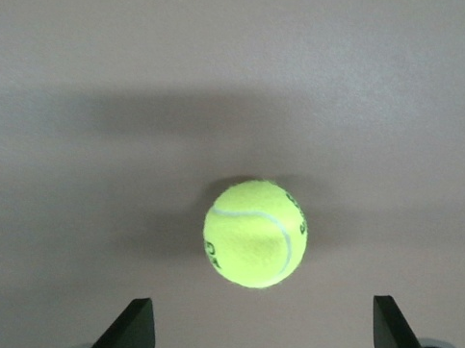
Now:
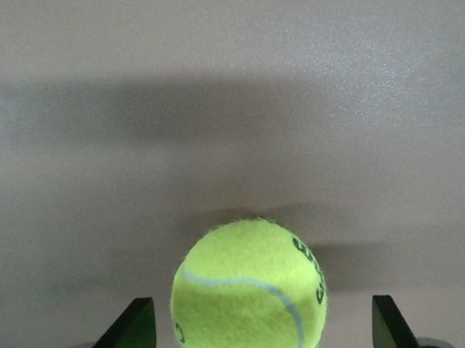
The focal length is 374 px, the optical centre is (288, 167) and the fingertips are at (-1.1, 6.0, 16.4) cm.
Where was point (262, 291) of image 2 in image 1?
[266, 220]
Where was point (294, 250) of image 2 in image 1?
[286, 199]
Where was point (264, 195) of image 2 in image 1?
[265, 168]
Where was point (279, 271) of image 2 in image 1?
[277, 209]
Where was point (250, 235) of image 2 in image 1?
[259, 188]
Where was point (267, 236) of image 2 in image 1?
[269, 189]
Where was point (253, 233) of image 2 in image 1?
[261, 187]
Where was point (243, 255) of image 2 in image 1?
[254, 198]
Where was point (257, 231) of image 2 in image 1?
[263, 186]
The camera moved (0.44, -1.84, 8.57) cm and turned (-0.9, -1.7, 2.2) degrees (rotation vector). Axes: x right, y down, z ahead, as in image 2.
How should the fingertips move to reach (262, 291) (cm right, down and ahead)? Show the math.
Match in image 1: (266, 220)
Lens distortion: small
With the camera's turn undone = (266, 220) rotated by (0.9, 1.7, -2.2) degrees = (279, 215)
Parallax in y = 215 - 291 = -76 px
Pixels from centre = 215 - 167 = 48 px
Depth = (focal length * move down - pixels from centre * move ahead) / parallax = (374 * (-1.84) - 48 * 8.57) / (-76) = (-688.16 - 411.36) / (-76) = -1099.52 / (-76) = 14.5 cm
Right of the camera = (x - centre x) * depth / focal length = (262 - 288) * 14.5 / 374 = -1.0 cm
Down from the camera = (y - centre y) * depth / focal length = (291 - 167) * 14.5 / 374 = 4.8 cm
From the fingertips = (right, down, depth) - fingertips = (-1.0, 4.8, 14.5) - (-1.1, 6.0, 16.4) = (0.1, -1.2, -1.9) cm
Between the fingers? maybe
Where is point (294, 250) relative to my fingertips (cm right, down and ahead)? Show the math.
Match in image 1: (286, 199)
Lens distortion: small
With the camera's turn undone = (286, 199) rotated by (0.9, 1.7, -2.2) degrees = (298, 193)
Parallax in y = 193 - 250 = -57 px
Pixels from centre = 193 - 167 = 26 px
Depth = (focal length * move down - pixels from centre * move ahead) / parallax = (374 * (-1.84) - 26 * 8.57) / (-57) = (-688.16 - 222.82) / (-57) = -910.98 / (-57) = 16.0 cm
Right of the camera = (x - centre x) * depth / focal length = (294 - 288) * 16.0 / 374 = 0.3 cm
Down from the camera = (y - centre y) * depth / focal length = (250 - 167) * 16.0 / 374 = 3.6 cm
From the fingertips = (right, down, depth) - fingertips = (0.3, 3.6, 16.0) - (-1.1, 6.0, 16.4) = (1.4, -2.4, -0.4) cm
Between the fingers? no
